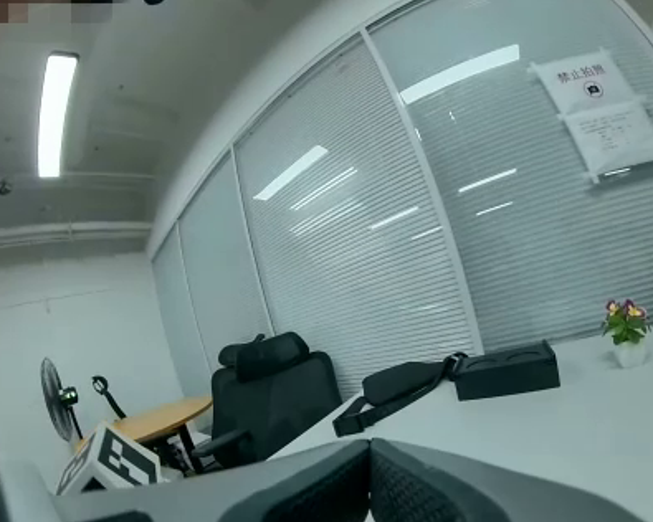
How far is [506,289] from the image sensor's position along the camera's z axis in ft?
2.262

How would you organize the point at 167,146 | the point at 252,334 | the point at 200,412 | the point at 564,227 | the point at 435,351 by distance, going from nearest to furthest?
1. the point at 564,227
2. the point at 435,351
3. the point at 200,412
4. the point at 252,334
5. the point at 167,146

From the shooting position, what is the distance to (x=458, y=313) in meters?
0.779

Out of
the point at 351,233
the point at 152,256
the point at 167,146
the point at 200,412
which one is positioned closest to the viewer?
the point at 351,233

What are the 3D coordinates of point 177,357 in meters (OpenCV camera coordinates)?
(-1.705, 0.990, 2.517)

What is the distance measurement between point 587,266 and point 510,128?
20.87 inches

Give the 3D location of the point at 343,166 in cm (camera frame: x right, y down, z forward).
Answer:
(6.5, -42.4, 111.9)

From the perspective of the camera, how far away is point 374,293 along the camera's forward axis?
3.270 ft

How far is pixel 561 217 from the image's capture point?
0.590 meters

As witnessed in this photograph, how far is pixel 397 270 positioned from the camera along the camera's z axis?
93.7cm

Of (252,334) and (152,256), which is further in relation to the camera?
(152,256)

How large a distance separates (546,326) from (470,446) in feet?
1.865

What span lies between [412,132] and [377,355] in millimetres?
911

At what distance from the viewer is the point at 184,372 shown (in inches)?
95.40

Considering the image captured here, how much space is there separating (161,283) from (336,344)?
252.1cm

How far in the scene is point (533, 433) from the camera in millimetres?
249

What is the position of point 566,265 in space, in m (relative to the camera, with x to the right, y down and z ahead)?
(0.734, -0.030, 0.572)

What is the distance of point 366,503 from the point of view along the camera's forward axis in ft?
0.233

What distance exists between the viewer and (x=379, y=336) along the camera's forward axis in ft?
3.199

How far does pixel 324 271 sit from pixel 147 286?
109.25 inches

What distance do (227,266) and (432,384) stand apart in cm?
149.9

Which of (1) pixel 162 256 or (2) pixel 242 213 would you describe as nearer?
(2) pixel 242 213

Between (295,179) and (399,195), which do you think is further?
(295,179)
